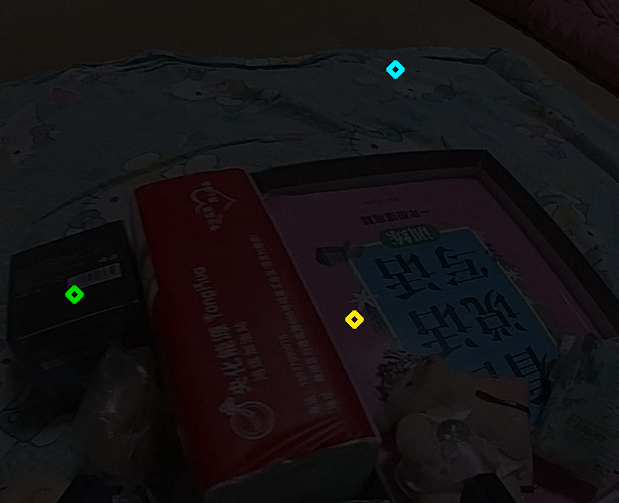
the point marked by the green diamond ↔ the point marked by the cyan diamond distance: 19.6 inches
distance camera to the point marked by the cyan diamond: 24.0 inches
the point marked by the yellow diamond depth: 12.5 inches
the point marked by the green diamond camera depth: 9.7 inches
